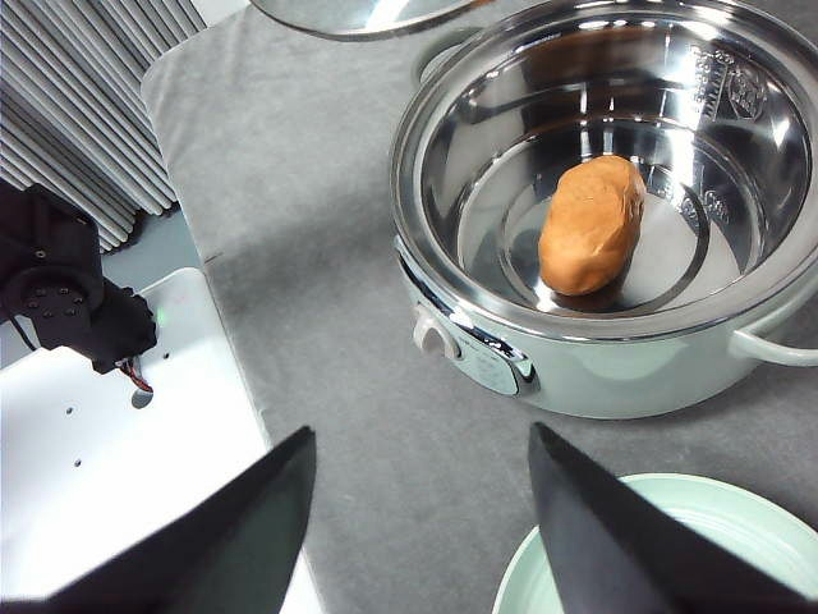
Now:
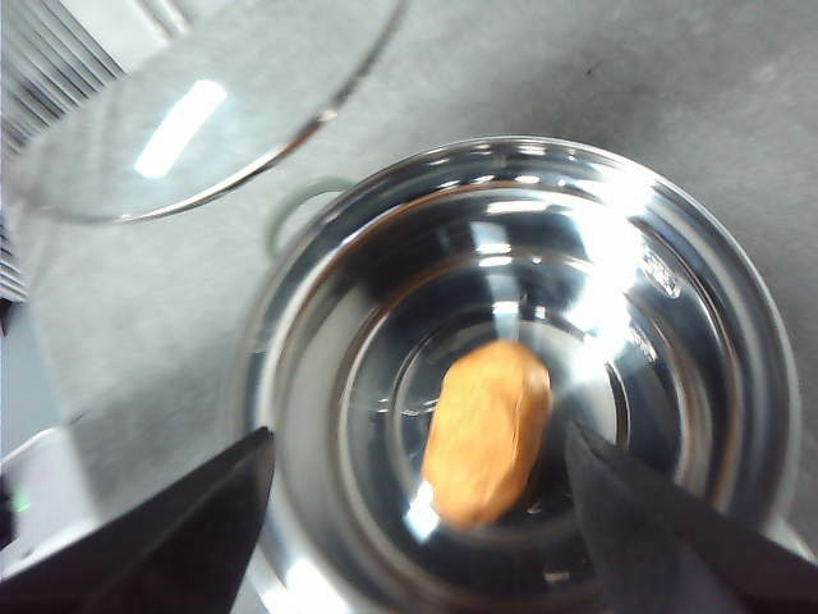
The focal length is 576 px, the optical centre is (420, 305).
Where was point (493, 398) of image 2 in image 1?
[606, 183]
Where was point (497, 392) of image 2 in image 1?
[609, 179]
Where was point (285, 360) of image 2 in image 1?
[432, 157]
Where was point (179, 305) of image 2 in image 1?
[304, 174]
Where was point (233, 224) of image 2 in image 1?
[353, 114]
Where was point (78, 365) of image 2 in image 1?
[214, 218]
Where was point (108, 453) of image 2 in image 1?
[240, 283]
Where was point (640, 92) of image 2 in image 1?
hidden
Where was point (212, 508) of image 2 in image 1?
on the gripper
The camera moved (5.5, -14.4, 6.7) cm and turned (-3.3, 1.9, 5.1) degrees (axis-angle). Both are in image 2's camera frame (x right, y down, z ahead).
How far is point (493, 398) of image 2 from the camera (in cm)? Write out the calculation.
Match in image 1: (606, 183)
Lens distortion: small
Corrected for the turn = (606, 183) rotated by (3.3, -1.9, -5.1) degrees = (575, 134)
Disparity in y = 134 − 398 = -264 px
Pixels from centre = 134 − 305 = -171 px
Depth = (focal length × move down − pixels from centre × move ahead) / disparity = (576 × (-14.4) − (-171) × 6.7) / (-264) = (-8294.4 − (-1145.7)) / (-264) = -7148.7 / (-264) = 27.1 cm
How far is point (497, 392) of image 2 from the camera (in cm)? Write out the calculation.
Match in image 1: (609, 179)
Lens distortion: small
Corrected for the turn = (609, 179) rotated by (3.3, -1.9, -5.1) degrees = (577, 130)
Disparity in y = 130 − 392 = -262 px
Pixels from centre = 130 − 305 = -175 px
Depth = (focal length × move down − pixels from centre × move ahead) / disparity = (576 × (-14.4) − (-175) × 6.7) / (-262) = (-8294.4 − (-1172.5)) / (-262) = -7121.9 / (-262) = 27.2 cm
